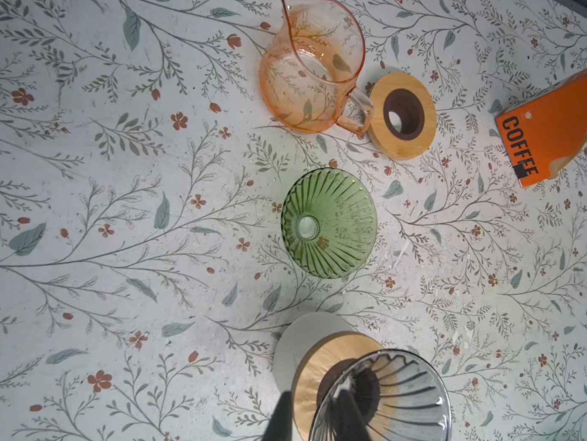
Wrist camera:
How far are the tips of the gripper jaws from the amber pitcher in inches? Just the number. 13
